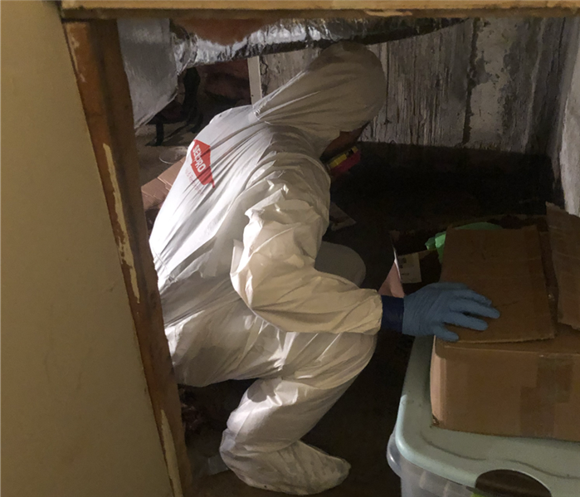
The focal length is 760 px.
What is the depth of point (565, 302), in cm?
134.2
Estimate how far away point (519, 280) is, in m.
1.458
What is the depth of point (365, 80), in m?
1.875
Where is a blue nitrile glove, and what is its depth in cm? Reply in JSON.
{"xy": [445, 310], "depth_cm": 142.9}
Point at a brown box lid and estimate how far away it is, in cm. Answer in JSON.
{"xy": [502, 281], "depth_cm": 147.2}
